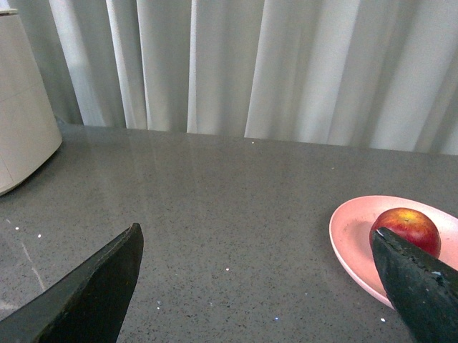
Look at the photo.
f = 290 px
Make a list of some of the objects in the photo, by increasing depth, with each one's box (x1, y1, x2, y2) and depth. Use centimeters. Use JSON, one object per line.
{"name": "red apple", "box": [369, 208, 441, 258], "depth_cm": 35.5}
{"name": "pink plate", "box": [329, 196, 458, 308], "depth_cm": 45.6}
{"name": "white container", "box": [0, 9, 62, 195], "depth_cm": 54.8}
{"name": "white curtain", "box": [0, 0, 458, 154], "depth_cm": 62.0}

